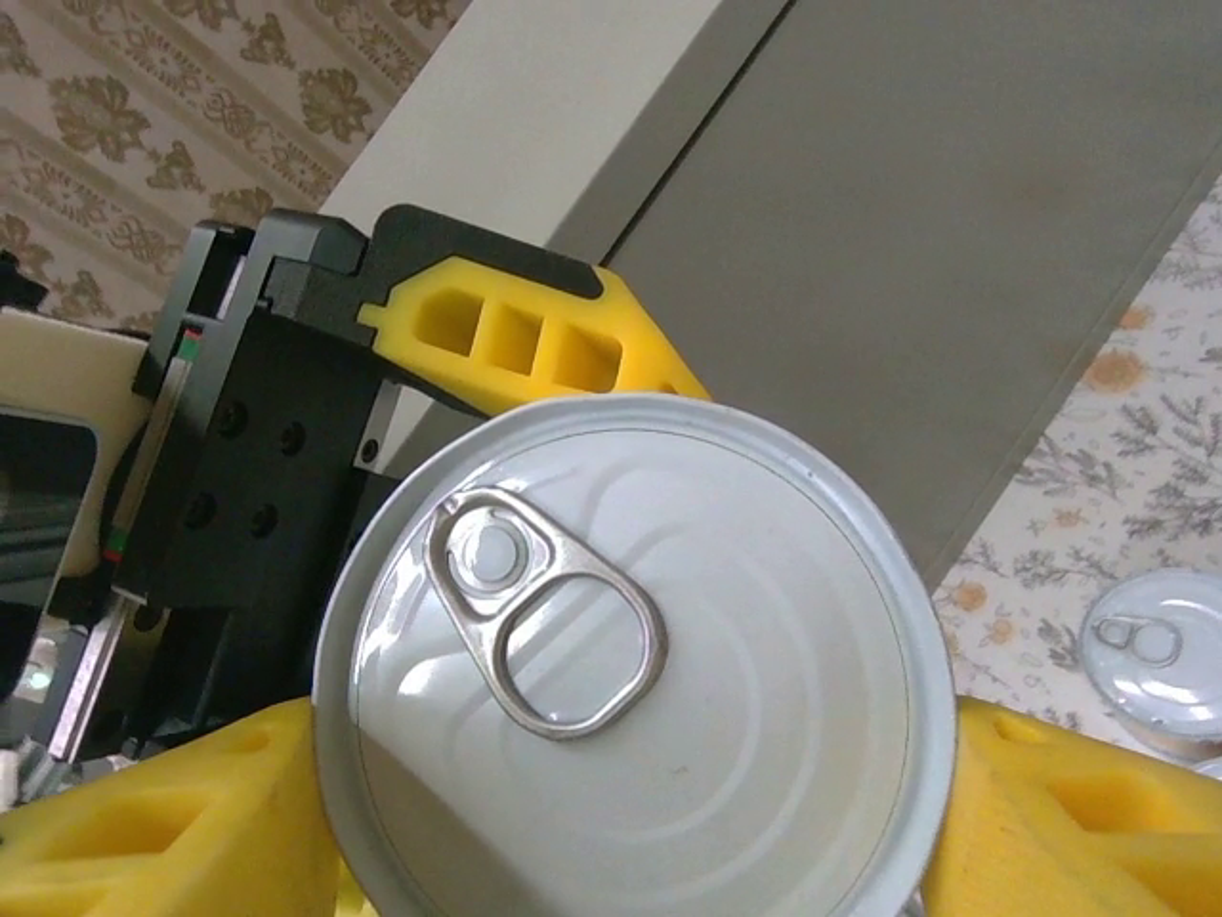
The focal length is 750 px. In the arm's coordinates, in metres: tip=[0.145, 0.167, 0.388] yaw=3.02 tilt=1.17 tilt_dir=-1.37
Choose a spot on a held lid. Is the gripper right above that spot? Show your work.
Held lid: pixel (1156, 660)
Going straight down, the gripper lands at: (625, 742)
Error right in the picture ~ 0.060 m
Error up in the picture ~ 0.089 m
Picture right, in the arm's axes = (cos(yaw), sin(yaw)) = (cos(3.02), sin(3.02)) = (-0.993, 0.121)
Picture up, in the arm's axes = (-sin(yaw), cos(yaw)) = (-0.121, -0.993)
Move = error right * picture right + error up * picture up = 0.060 * (-0.993, 0.121) + 0.089 * (-0.121, -0.993) = (-0.070, -0.081) m
New position = tip + move = (0.145, 0.167) + (-0.070, -0.081) = (0.075, 0.086) m
Length of the move = sqrt((-0.070)**2 + (-0.081)**2) = 0.107 m
Lined up (within 0.02 m)? 0.107 >= 0.02, so no
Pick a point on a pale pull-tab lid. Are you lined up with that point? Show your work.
Pale pull-tab lid: pixel (652, 671)
Going straight down, the gripper lands at: (625, 742)
Error right in the picture ~ 0.009 m
Error up in the picture ~ 0.005 m
Picture right, in the arm's axes = (cos(yaw), sin(yaw)) = (cos(3.02), sin(3.02)) = (-0.993, 0.121)
Picture up, in the arm's axes = (-sin(yaw), cos(yaw)) = (-0.121, -0.993)
Move = error right * picture right + error up * picture up = 0.009 * (-0.993, 0.121) + 0.005 * (-0.121, -0.993) = (-0.010, -0.004) m
New position = tip + move = (0.145, 0.167) + (-0.010, -0.004) = (0.135, 0.163) m
Length of the move = sqrt((-0.010)**2 + (-0.004)**2) = 0.011 m
Lined up (within 0.02 m)? 0.011 < 0.02, so yes
